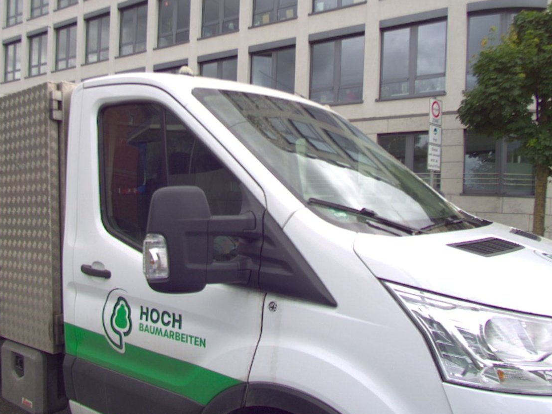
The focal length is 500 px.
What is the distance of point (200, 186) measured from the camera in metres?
4.42

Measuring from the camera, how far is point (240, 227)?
8.30 feet

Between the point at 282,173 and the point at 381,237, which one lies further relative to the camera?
the point at 282,173

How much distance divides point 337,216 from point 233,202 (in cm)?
101

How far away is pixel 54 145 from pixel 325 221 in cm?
158

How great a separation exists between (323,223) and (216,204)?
65cm

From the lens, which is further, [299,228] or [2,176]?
[2,176]

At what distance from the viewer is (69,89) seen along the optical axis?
2823 mm

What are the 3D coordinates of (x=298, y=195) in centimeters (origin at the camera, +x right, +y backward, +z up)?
(16, -362, 8)

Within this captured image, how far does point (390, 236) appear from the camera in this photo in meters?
2.80

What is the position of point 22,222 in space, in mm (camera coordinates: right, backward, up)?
(-1588, -2973, -100)

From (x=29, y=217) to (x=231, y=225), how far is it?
1.42m

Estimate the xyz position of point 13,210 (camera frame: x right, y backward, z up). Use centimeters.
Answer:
(-165, -297, -2)

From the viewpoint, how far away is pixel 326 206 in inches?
141

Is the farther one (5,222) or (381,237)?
(5,222)

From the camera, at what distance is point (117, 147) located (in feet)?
8.40

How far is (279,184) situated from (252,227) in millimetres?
1168

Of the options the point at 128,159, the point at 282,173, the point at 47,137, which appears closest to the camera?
the point at 128,159

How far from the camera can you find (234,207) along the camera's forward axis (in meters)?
2.60

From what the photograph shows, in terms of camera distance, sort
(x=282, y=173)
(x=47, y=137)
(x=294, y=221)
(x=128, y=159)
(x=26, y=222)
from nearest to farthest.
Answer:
(x=128, y=159) → (x=294, y=221) → (x=47, y=137) → (x=26, y=222) → (x=282, y=173)

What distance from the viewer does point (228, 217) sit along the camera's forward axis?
2.53m

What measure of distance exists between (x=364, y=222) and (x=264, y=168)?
3.15 feet

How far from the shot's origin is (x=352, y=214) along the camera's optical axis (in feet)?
11.4
